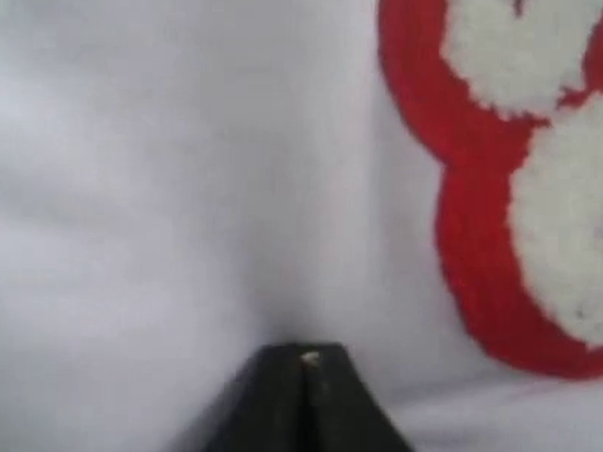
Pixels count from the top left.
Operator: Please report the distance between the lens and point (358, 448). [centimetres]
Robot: 8.5
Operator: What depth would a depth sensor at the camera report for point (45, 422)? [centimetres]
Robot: 10.0
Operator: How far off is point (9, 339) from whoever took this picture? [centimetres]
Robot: 9.6
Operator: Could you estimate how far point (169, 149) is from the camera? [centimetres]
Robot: 10.6
